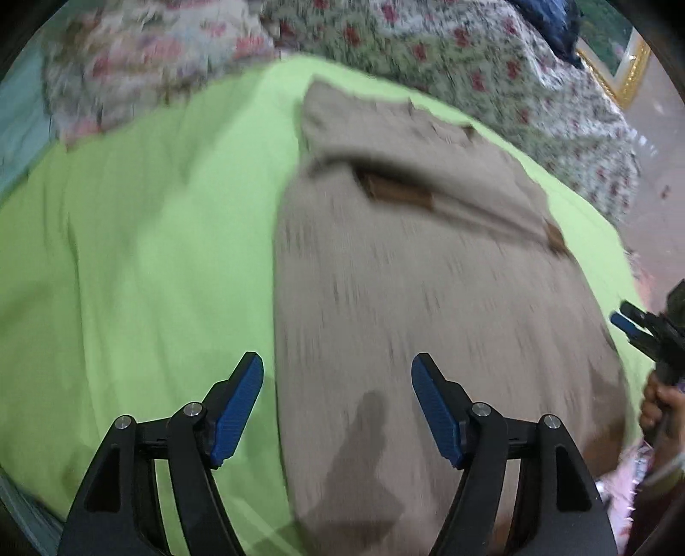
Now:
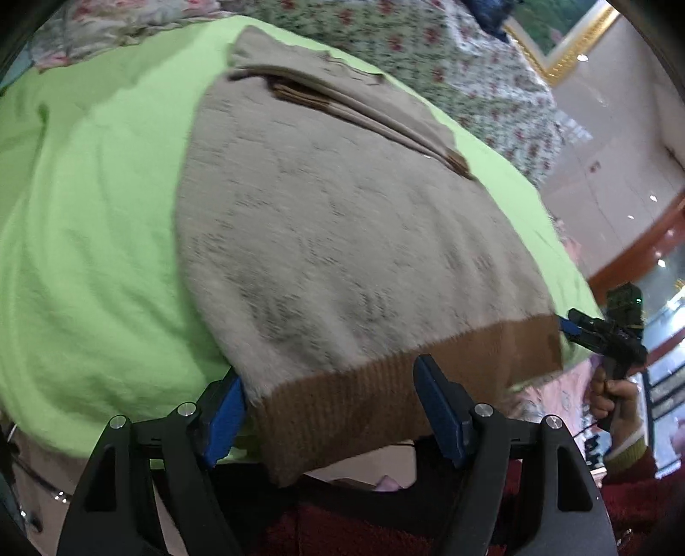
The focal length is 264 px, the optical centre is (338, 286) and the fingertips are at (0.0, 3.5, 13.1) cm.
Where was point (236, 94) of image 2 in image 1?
[319, 206]
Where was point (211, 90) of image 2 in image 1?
[288, 200]
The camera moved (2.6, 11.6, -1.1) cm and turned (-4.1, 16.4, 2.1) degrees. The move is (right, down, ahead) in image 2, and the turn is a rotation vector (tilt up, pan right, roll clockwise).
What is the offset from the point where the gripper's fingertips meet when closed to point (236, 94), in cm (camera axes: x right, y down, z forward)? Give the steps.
Match in image 1: (319, 206)
Lens distortion: too large to triangulate
Depth ~ 19.2 cm
Right of the camera ~ -10.0 cm
Down from the camera ~ -18.8 cm
From the fingertips = (right, down, depth) - fingertips = (-10.0, -18.8, 19.2) - (0.0, 3.5, 13.1) = (-10.0, -22.3, 6.1) cm
Is that point where the fingertips would close? no
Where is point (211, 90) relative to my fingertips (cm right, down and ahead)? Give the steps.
Match in image 1: (288, 200)
Lens distortion: too large to triangulate
Depth ~ 18.5 cm
Right of the camera ~ -12.7 cm
Down from the camera ~ -19.5 cm
From the fingertips = (right, down, depth) - fingertips = (-12.7, -19.5, 18.5) - (0.0, 3.5, 13.1) = (-12.7, -23.0, 5.4) cm
Is that point where the fingertips would close? no
